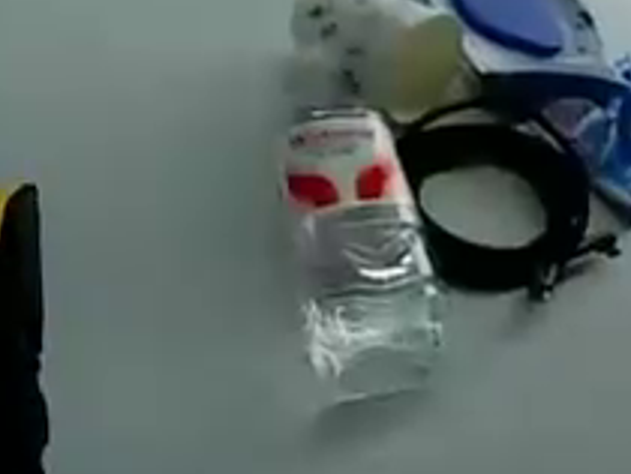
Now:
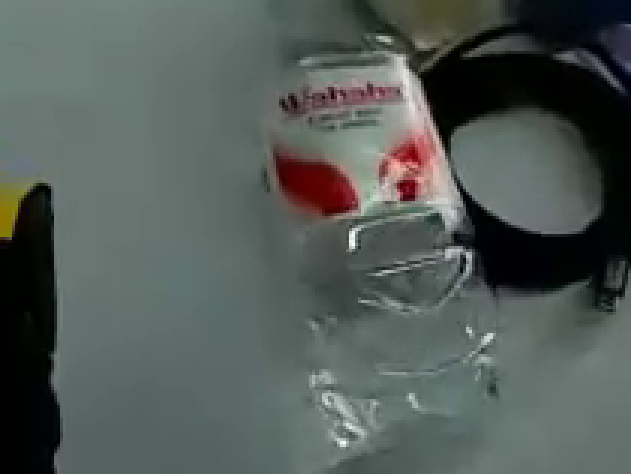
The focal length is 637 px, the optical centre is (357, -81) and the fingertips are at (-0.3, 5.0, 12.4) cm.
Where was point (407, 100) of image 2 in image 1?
[377, 139]
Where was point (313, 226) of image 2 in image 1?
[311, 216]
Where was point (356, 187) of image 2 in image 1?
[340, 190]
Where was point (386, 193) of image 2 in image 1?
[361, 194]
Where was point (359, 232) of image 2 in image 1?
[344, 229]
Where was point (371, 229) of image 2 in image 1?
[352, 228]
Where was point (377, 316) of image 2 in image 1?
[360, 296]
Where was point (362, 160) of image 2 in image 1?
[344, 173]
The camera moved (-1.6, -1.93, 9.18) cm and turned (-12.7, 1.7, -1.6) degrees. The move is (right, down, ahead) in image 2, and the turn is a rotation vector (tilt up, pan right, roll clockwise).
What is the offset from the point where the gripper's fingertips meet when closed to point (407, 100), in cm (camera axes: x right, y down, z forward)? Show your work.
Match in image 1: (377, 139)
Lens distortion: too large to triangulate
Estimated depth ~ 18.6 cm
Right of the camera ~ 1.5 cm
Down from the camera ~ 5.5 cm
From the fingertips = (right, down, depth) - fingertips = (1.5, 5.5, 18.6) - (-0.3, 5.0, 12.4) = (1.8, 0.5, 6.2) cm
Would the fingertips close on that exact spot? no
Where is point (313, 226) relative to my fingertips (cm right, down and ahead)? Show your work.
Match in image 1: (311, 216)
Lens distortion: large, but it mostly cancels out here
With the camera's turn undone = (311, 216) rotated by (12.7, -1.7, 1.6) degrees = (290, 57)
Disparity in y = 57 - 226 = -169 px
Pixels from centre = 57 - (-81) = 138 px
Depth = (focal length * move down - pixels from centre * move ahead) / disparity = (637 * (-1.93) - 138 * 9.18) / (-169) = (-1229.41 - 1266.84) / (-169) = -2496.25 / (-169) = 14.8 cm
Right of the camera ~ -1.1 cm
Down from the camera ~ 7.8 cm
From the fingertips = (right, down, depth) - fingertips = (-1.1, 7.8, 14.8) - (-0.3, 5.0, 12.4) = (-0.8, 2.8, 2.4) cm
Would the fingertips close on that exact spot? no
